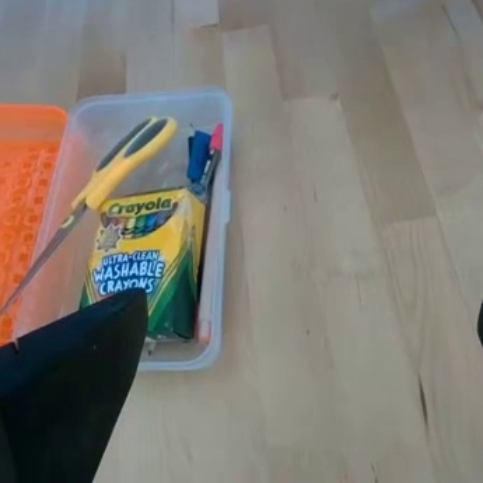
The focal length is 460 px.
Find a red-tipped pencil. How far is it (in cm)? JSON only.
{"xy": [216, 137], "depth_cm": 35.4}
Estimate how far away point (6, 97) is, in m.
0.43
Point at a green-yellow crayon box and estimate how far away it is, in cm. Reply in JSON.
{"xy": [144, 259], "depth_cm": 29.1}
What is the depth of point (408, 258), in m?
0.31
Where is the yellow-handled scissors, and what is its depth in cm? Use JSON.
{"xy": [108, 174], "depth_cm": 33.9}
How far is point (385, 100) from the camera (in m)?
0.38
